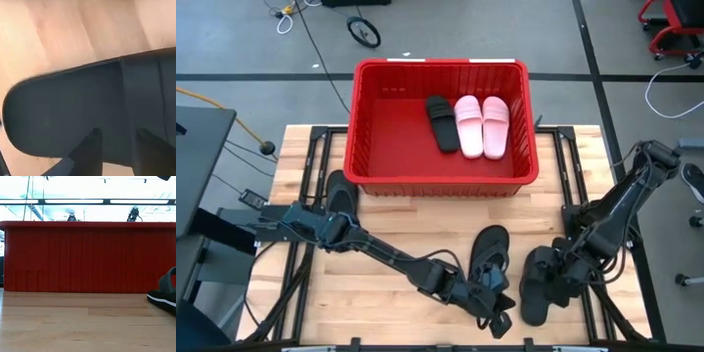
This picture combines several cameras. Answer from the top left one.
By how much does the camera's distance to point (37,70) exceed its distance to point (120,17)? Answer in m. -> 0.036 meters.
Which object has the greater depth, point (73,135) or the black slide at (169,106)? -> Point (73,135).
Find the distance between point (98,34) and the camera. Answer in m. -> 0.194 meters.
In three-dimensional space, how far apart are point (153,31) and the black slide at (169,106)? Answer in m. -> 0.069 meters.
